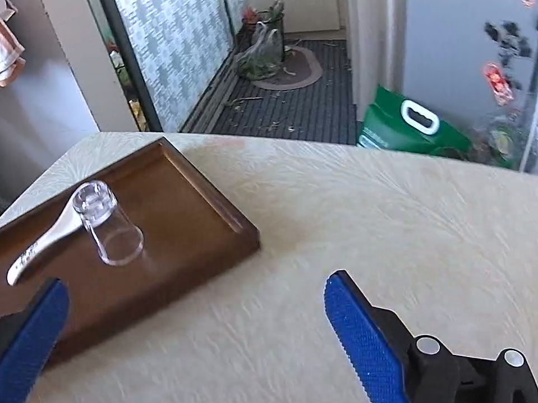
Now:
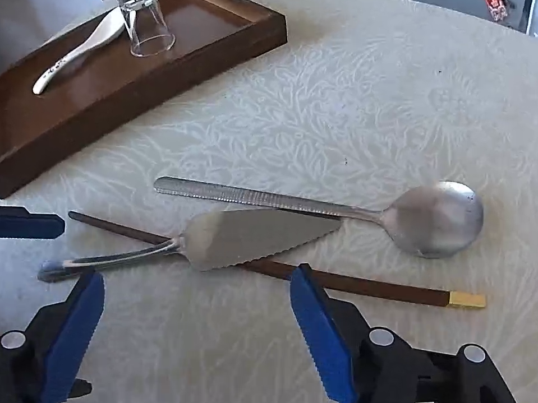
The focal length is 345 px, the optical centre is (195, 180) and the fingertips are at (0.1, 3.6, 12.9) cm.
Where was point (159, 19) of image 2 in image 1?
[124, 217]
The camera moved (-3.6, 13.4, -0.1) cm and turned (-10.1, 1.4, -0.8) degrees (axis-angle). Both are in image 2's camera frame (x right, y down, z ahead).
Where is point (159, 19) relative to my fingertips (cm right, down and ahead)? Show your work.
Same point in image 1: (124, 217)
Lens distortion: too large to triangulate
Estimated depth ≈ 29.1 cm
Right of the camera ≈ -3.3 cm
Down from the camera ≈ -14.7 cm
From the fingertips = (right, down, depth) - fingertips = (-3.3, -14.7, 29.1) - (0.1, 3.6, 12.9) = (-3.4, -18.3, 16.2) cm
Would the fingertips close on that exact spot? no
